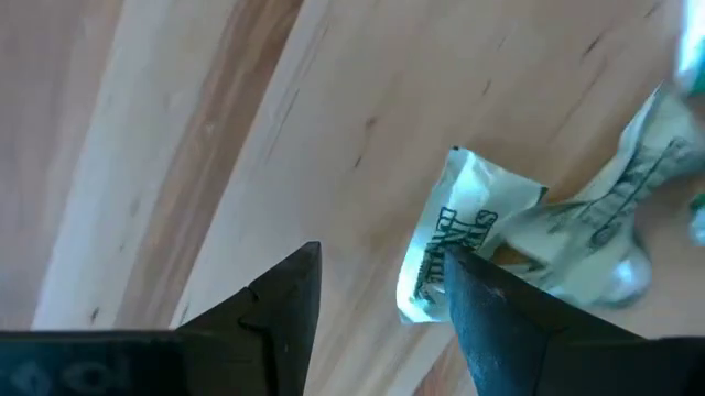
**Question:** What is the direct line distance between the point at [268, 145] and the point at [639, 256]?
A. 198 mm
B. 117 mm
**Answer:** B

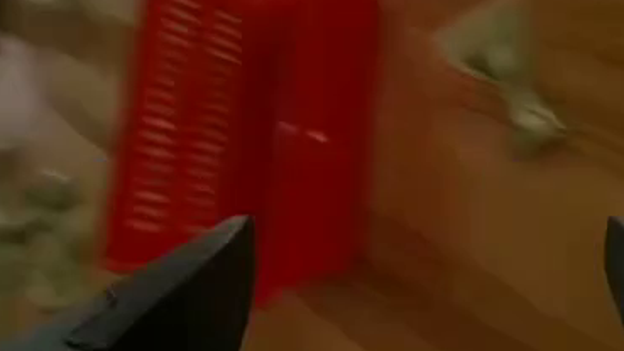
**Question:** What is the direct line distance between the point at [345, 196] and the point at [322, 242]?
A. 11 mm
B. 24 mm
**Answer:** B

